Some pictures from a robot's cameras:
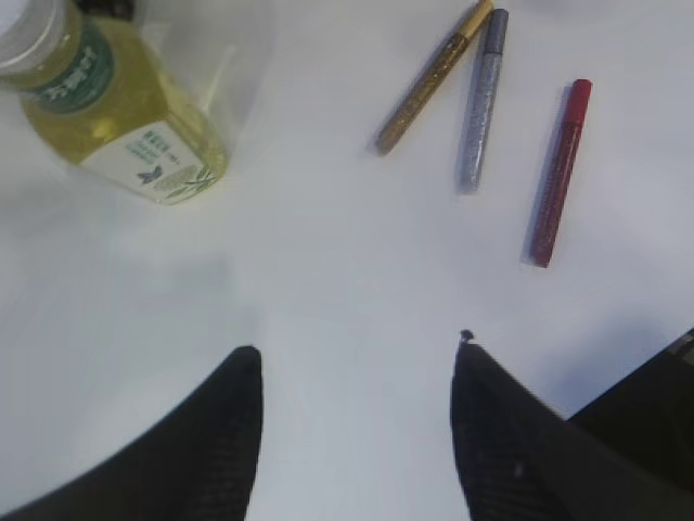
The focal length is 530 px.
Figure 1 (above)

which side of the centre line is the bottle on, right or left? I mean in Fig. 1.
Left
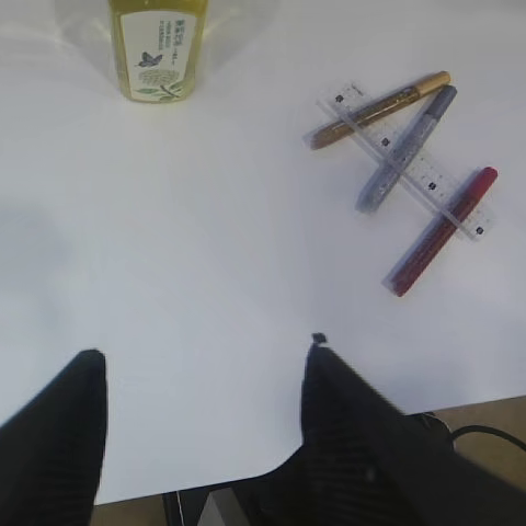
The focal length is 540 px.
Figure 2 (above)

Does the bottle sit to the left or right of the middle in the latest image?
Left
